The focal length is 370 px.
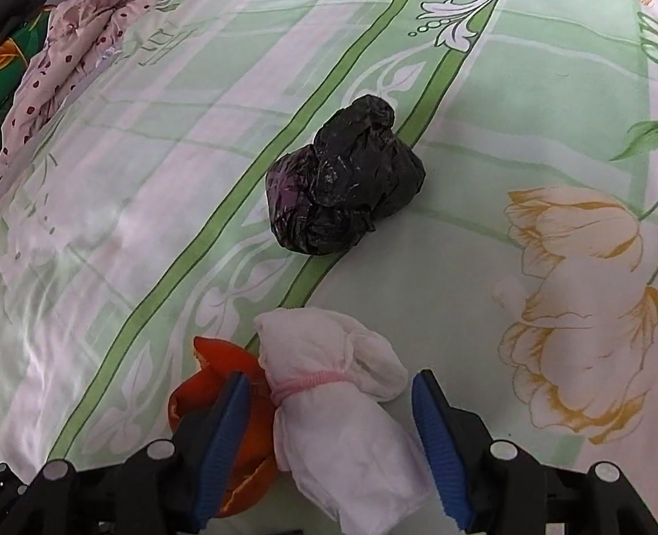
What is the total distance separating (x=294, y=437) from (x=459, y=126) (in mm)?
180

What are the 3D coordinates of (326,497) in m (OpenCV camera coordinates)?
(-0.001, 0.071, 0.100)

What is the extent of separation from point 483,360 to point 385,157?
0.090 metres

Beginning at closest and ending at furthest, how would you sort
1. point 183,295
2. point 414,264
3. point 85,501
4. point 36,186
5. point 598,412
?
1. point 85,501
2. point 598,412
3. point 414,264
4. point 183,295
5. point 36,186

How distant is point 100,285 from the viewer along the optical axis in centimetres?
22.9

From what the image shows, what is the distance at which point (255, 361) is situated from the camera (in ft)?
0.449

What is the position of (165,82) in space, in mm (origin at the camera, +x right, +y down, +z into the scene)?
(-190, -218, 366)

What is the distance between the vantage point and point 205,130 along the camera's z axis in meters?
0.280

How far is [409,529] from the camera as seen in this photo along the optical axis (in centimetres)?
10.4

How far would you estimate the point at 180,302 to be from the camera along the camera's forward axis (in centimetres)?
19.9

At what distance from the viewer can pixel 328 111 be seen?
9.61 inches

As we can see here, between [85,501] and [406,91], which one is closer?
[85,501]

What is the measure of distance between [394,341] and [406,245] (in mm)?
47

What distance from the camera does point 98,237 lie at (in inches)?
10.29

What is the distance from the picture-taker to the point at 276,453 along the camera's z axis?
117mm

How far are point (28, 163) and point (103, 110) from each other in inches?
10.66

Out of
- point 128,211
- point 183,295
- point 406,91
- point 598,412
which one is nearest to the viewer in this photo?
point 598,412

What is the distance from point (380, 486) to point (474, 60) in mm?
254

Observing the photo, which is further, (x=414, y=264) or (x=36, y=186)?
(x=36, y=186)

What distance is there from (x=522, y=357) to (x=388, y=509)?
0.073 metres

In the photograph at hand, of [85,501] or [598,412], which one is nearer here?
[85,501]

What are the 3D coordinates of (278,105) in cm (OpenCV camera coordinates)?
(-3.9, -12.4, 26.5)

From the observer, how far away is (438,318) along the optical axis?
0.474ft
